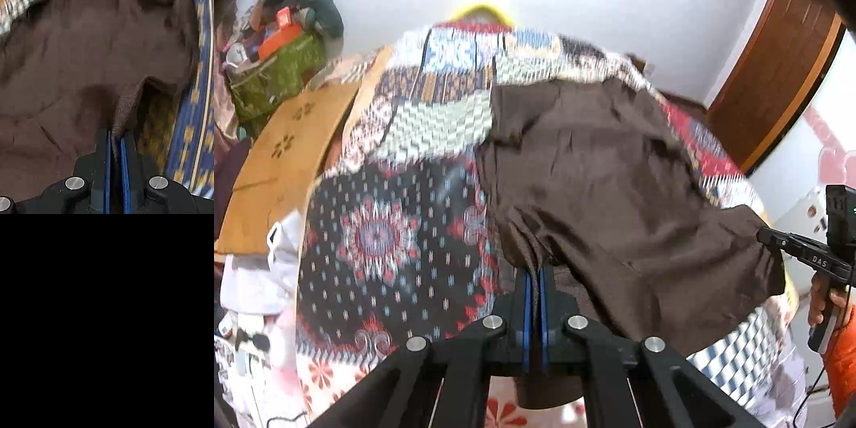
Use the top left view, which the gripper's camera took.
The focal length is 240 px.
Input: Which of these is closer to the viewer: point [5, 80] or point [1, 179]?
Output: point [1, 179]
Input: the camera and point [158, 197] less than 100 mm apart?
Output: yes
Input: please estimate depth for point [21, 131]
Measure in millimetres. Digits only.
Output: 210
